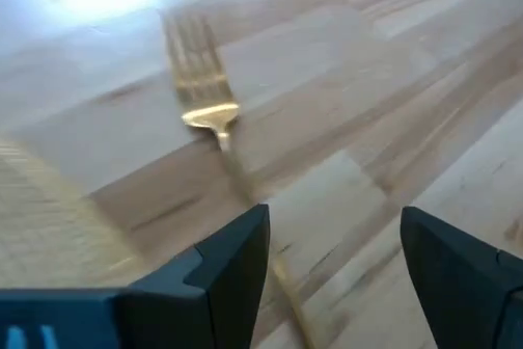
If I wanted my jaws lined up with the fork at [207, 98], how far would I slide sideways?
6.6 centimeters left
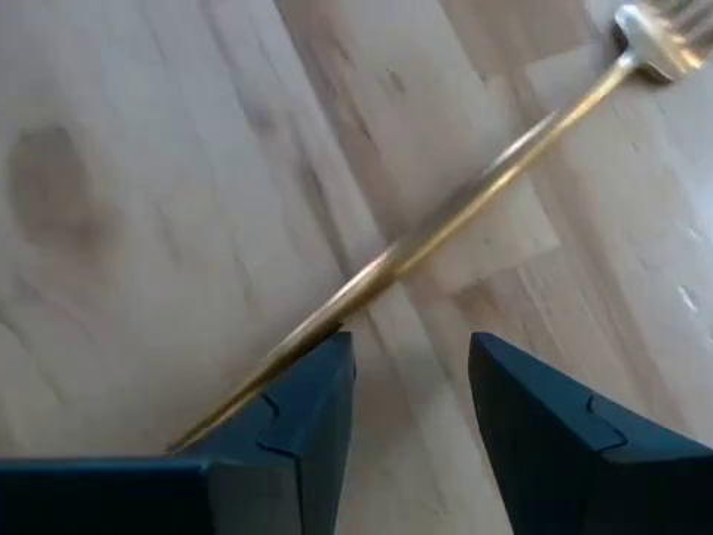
If I wanted my jaws lined up with the fork at [675, 30], how far would I slide sideways?
7.4 centimeters right
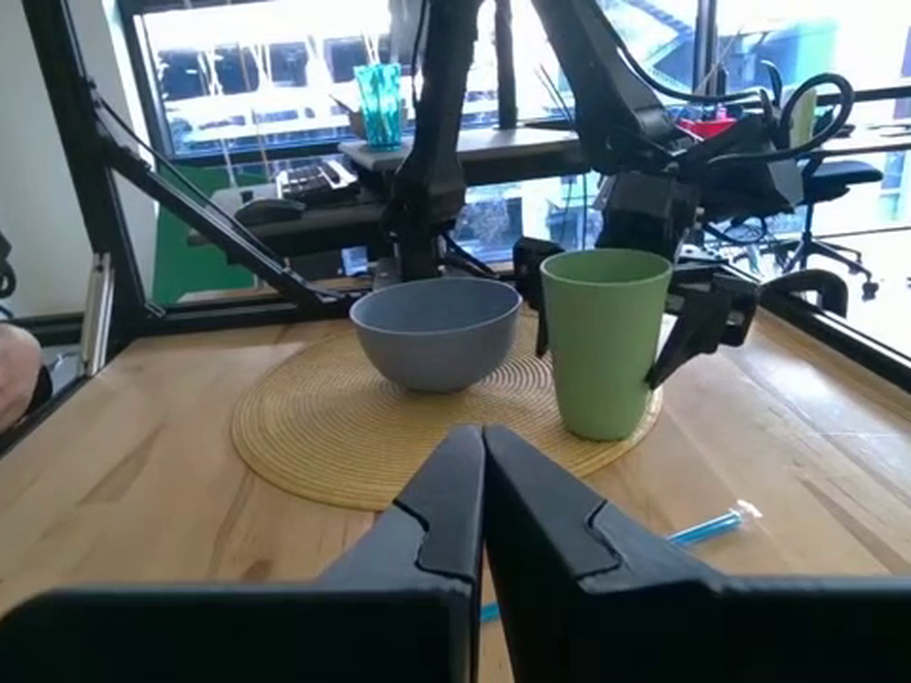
If I wanted my jaws lined up with the green cup at [610, 306], how far would I slide sideways?
10.2 centimeters right
